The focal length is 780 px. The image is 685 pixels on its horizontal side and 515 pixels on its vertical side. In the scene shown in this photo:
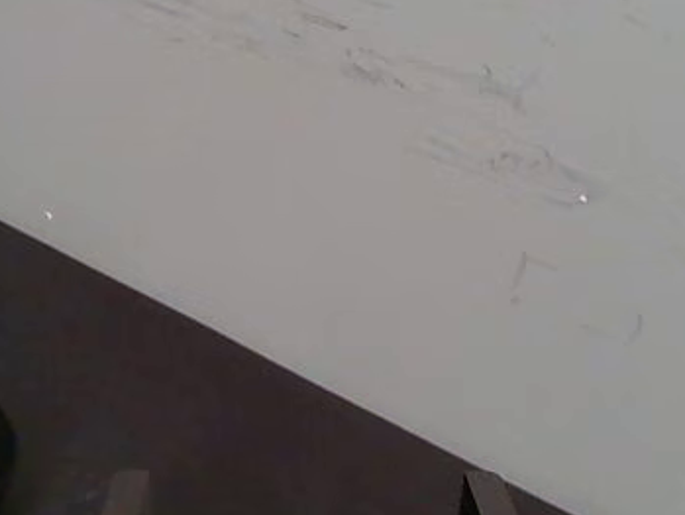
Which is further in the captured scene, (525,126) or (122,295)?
(122,295)

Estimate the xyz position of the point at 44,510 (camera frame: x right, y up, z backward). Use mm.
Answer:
(-116, -98, -289)

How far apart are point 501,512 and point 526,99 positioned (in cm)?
24.6

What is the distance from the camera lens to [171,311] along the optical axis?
0.447m

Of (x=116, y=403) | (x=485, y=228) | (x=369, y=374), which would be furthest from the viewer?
(x=369, y=374)

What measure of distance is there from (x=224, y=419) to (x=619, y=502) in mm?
218

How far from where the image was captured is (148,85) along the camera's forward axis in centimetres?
41.3

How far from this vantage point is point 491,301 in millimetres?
407

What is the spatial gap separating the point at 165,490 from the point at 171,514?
0.012m

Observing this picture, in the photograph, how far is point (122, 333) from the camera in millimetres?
408

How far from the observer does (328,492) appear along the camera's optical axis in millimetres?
366

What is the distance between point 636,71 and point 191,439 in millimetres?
263

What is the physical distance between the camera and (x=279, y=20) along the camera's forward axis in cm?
38.5

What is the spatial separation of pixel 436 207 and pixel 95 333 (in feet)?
0.620

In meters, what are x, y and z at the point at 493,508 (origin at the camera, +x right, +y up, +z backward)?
(0.032, -0.054, -0.168)

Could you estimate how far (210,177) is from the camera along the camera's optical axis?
0.421 metres

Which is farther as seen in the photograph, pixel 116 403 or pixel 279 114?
pixel 279 114

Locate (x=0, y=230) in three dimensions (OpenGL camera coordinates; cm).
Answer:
(-20.4, 1.6, -44.5)

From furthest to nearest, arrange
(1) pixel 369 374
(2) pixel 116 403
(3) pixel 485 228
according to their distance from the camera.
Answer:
(1) pixel 369 374, (3) pixel 485 228, (2) pixel 116 403

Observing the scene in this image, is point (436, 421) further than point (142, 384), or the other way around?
point (436, 421)

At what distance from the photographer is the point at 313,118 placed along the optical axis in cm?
39.8

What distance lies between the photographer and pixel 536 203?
385 millimetres

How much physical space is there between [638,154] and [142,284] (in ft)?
0.904
